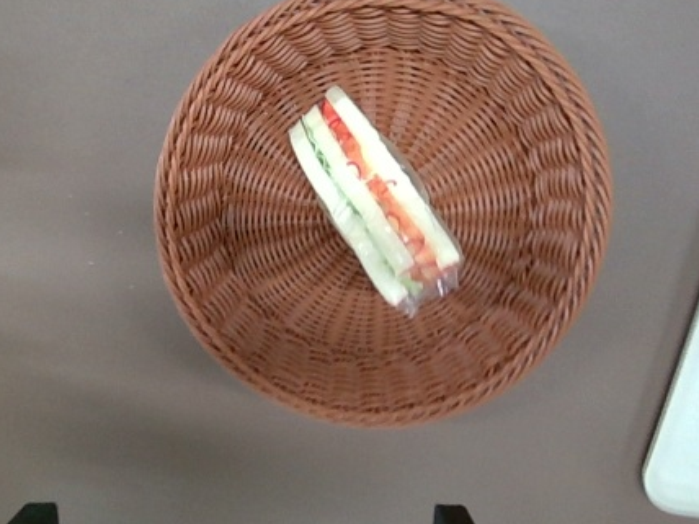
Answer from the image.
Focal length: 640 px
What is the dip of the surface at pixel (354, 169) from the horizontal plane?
Approximately 42°.
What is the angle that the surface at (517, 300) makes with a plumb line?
Approximately 30°.
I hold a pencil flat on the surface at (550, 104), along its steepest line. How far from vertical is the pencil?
Approximately 24°.
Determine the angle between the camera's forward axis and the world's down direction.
Approximately 14°.
